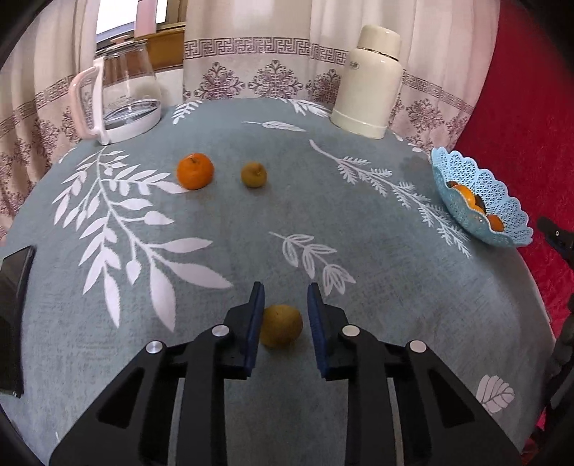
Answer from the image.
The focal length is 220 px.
Give your best guess for how wide the small brown round fruit located at <254, 174> is. No need to be exact. Don't use digits.

three centimetres

The light blue lattice basket — depth? No need to be exact. Don't use digits.

thirty centimetres

Checking: how far is the small brown round fruit located at <254, 174> from my camera right now? No need to be exact. Don't use digits.

twenty-one centimetres

